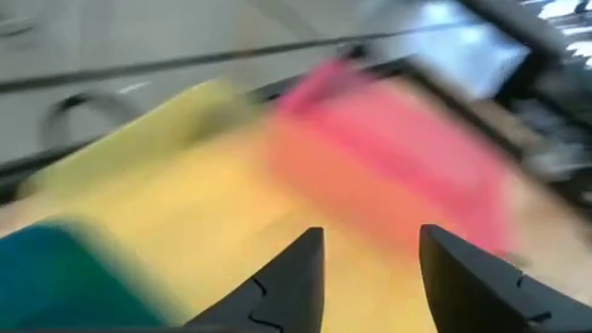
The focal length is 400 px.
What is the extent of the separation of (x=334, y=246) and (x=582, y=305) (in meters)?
0.312

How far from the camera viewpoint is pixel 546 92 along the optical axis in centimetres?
89.9

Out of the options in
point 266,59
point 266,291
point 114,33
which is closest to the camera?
point 266,291

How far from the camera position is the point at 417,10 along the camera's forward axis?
13.664 ft

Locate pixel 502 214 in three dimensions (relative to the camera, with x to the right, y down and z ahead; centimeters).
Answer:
(21.0, 4.9, 38.4)

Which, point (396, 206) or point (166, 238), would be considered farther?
point (396, 206)

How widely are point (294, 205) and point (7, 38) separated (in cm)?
187.6

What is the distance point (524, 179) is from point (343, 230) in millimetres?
406

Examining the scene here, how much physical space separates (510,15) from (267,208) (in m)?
0.850

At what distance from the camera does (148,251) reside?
0.297 metres

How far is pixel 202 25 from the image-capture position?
2.416m

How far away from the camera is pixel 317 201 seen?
1.281 ft

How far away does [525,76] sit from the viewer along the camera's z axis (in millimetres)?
918

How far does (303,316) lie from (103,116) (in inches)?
67.94

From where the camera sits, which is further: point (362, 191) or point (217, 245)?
point (362, 191)

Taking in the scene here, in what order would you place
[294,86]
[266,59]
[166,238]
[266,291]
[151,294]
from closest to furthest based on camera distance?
[266,291] → [151,294] → [166,238] → [294,86] → [266,59]

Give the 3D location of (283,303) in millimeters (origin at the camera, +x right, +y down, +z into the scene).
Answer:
(-2, 22, 65)

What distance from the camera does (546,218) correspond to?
0.552 metres

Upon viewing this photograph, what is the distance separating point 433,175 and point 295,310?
485mm

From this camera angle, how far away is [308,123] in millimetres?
500

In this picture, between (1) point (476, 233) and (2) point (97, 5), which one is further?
(2) point (97, 5)

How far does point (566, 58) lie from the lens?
0.858m

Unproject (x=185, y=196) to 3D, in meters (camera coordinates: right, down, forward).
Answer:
(-0.093, 0.026, 0.346)
